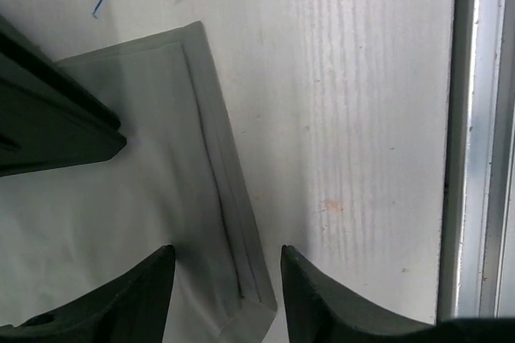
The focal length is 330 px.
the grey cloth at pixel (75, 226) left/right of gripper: Left.
